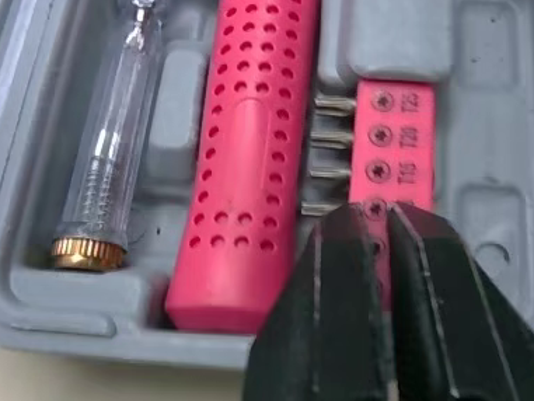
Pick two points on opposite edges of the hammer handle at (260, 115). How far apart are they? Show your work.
True span ≈ 2.1 cm
Opposite edges: (203, 105), (305, 124)
Apparent span = √((305 − 203)² + (124 − 105)²) = 104 px
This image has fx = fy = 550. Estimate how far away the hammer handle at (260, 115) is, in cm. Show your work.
Depth = focal length × true span / apparent span = 550 × 2.1 / 104 = 11.1 cm
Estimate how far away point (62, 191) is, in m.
0.11
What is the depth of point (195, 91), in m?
0.12
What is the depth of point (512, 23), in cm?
13.5
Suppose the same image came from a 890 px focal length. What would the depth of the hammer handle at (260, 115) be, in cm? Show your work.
Depth = focal length × true span / apparent span = 890 × 2.1 / 104 = 18.0 cm
